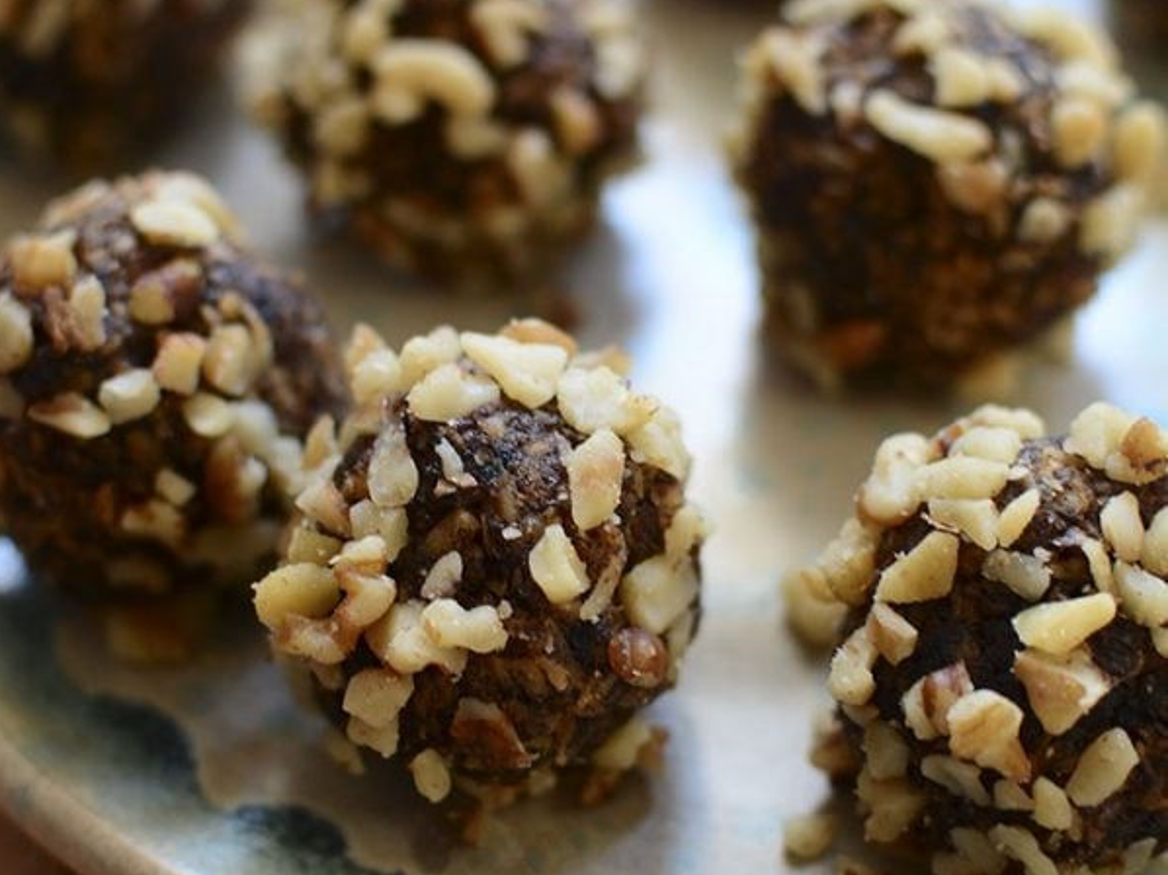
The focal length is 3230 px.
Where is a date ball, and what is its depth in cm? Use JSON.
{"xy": [491, 561], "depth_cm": 23.7}
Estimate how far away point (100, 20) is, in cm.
30.3
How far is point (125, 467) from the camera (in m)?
0.256
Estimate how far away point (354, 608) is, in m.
0.237
